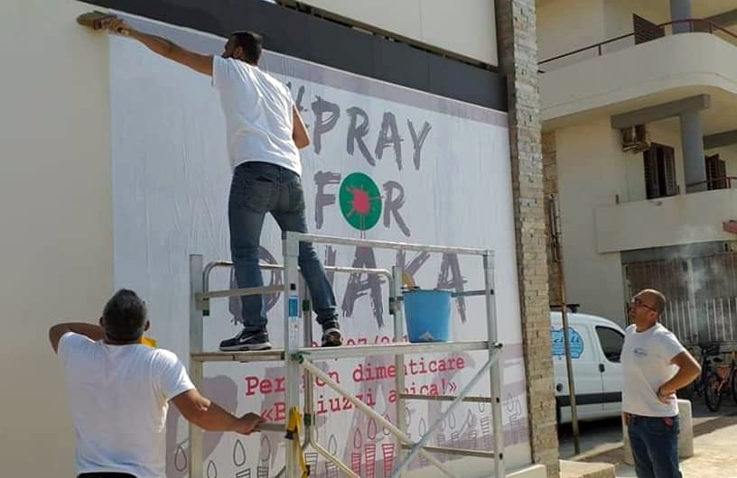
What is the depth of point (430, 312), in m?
4.824
